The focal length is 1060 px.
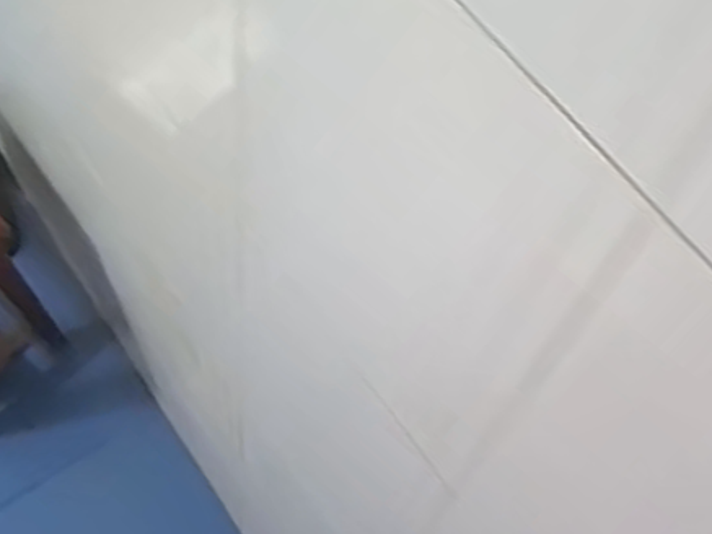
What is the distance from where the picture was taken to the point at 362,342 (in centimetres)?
123.8

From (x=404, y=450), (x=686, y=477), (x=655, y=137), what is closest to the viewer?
(x=655, y=137)

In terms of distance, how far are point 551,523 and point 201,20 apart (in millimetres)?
670

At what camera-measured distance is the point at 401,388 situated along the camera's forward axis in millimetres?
1232

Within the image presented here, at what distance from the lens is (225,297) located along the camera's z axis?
127.3 centimetres

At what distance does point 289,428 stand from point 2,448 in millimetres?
452

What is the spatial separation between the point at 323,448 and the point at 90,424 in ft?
1.297

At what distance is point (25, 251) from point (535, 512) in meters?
0.815

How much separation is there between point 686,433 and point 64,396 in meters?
0.811

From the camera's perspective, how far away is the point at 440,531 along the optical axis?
3.983ft

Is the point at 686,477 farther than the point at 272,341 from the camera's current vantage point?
No

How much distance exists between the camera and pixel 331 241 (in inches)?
48.66

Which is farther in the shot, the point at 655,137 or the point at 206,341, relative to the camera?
the point at 206,341

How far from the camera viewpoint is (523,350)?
1204 millimetres

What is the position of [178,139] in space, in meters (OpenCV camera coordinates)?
(-0.210, -0.151, 1.239)

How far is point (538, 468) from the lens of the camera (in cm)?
118.8

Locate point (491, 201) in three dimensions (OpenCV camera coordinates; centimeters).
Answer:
(14.1, -7.1, 119.5)

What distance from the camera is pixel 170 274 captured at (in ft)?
4.210

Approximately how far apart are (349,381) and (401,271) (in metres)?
0.142

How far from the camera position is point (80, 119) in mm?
1287

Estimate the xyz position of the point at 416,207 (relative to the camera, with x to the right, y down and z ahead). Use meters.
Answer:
(0.063, -0.066, 1.211)

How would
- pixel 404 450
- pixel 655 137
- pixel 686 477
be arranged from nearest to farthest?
1. pixel 655 137
2. pixel 686 477
3. pixel 404 450
